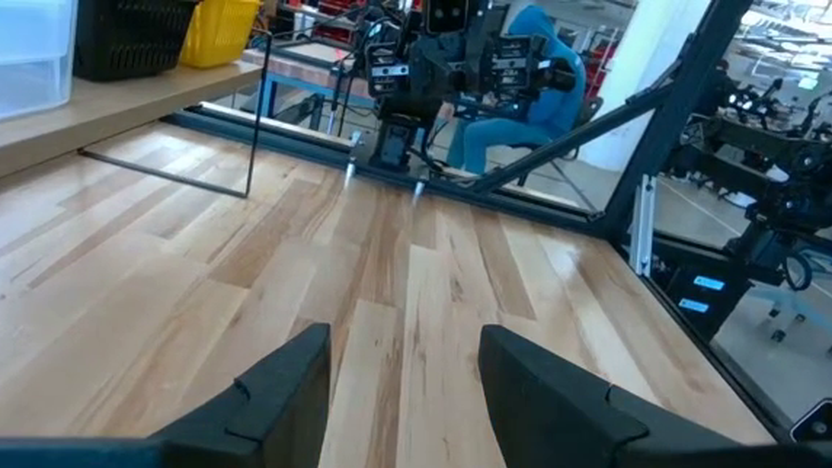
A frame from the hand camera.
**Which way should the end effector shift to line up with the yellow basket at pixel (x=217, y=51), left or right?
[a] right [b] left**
b

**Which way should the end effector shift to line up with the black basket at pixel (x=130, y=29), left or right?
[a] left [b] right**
a

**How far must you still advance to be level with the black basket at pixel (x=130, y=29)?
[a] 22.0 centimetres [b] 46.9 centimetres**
a

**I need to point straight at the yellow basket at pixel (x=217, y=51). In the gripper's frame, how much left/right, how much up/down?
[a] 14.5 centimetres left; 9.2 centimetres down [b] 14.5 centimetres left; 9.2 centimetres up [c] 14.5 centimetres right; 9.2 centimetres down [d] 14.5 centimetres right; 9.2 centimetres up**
b

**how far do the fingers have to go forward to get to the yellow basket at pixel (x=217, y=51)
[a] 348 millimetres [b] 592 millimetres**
a

